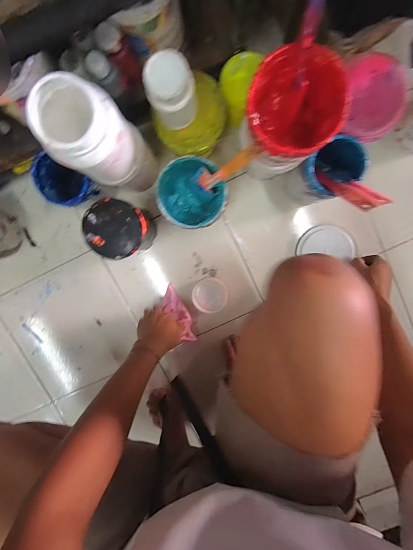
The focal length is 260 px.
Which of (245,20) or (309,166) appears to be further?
(245,20)

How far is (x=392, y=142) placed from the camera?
55.8 cm

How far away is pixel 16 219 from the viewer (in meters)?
0.59

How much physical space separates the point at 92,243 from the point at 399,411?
54.5cm

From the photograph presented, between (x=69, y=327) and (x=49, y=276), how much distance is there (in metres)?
0.13

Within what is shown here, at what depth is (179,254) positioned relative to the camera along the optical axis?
607mm

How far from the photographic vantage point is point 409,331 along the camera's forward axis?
59.9 cm

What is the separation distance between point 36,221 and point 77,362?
35.3 centimetres

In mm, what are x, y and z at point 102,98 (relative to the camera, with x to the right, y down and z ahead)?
(-122, -208, 304)

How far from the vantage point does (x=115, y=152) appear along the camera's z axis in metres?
0.34

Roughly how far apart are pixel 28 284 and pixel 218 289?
448 mm

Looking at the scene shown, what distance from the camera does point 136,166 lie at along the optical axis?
1.362 feet

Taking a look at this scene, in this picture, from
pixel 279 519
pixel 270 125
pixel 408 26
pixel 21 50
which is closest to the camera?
pixel 279 519

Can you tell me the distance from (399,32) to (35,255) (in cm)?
88.5

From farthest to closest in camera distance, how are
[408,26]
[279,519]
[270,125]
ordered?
1. [408,26]
2. [270,125]
3. [279,519]

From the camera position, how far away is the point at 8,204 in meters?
0.57

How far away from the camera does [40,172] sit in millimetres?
464

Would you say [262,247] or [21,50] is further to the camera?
[262,247]

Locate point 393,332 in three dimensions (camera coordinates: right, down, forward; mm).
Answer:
(303, 93, 419)

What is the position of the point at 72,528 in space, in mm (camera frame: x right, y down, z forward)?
(-130, 247, 251)

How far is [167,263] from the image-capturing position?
0.61m

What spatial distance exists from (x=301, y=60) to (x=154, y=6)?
8.38 inches
